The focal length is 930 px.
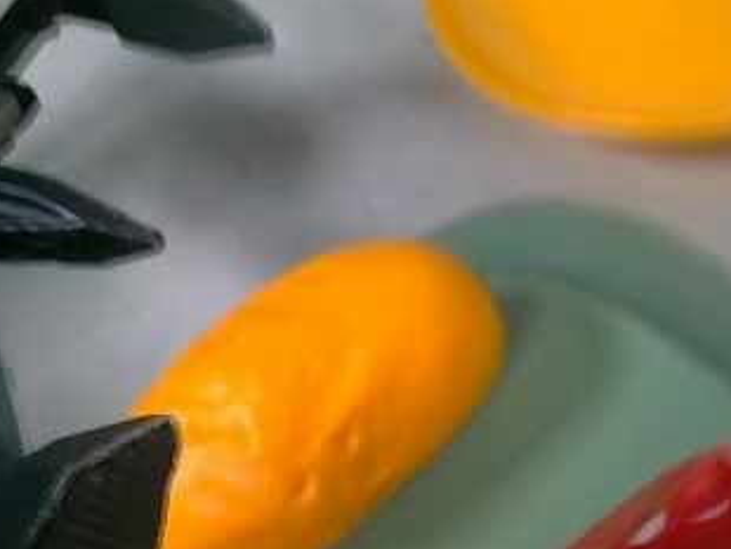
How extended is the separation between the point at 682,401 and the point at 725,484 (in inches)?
3.75

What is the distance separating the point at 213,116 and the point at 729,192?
0.193 metres

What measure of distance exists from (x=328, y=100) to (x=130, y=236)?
0.118 meters

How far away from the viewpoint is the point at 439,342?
0.199 metres

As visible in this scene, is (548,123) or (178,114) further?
(178,114)

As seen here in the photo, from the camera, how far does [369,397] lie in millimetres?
196

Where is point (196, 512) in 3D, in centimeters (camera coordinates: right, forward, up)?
(-3.6, 19.8, -5.1)

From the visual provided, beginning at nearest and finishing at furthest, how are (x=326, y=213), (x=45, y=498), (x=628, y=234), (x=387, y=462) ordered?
1. (x=45, y=498)
2. (x=387, y=462)
3. (x=628, y=234)
4. (x=326, y=213)

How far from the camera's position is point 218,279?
31.2 centimetres

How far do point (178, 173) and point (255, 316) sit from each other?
148mm

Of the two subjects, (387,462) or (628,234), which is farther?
(628,234)

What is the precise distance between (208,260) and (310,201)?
0.040 metres

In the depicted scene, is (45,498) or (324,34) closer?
(45,498)

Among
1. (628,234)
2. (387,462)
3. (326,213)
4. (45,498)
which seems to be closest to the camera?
(45,498)

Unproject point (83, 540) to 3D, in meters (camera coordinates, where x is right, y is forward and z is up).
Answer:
(-0.023, 0.074, -0.022)

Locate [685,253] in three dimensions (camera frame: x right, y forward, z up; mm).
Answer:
(82, 238, 5)

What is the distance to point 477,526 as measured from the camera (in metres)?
0.221

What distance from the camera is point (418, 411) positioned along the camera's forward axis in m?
0.195

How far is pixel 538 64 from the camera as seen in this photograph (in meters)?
0.291

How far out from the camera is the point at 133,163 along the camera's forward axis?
0.362 m

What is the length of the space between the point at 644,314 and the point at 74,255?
0.483ft

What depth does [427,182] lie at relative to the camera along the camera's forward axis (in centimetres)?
29.5

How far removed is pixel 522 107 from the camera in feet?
0.901
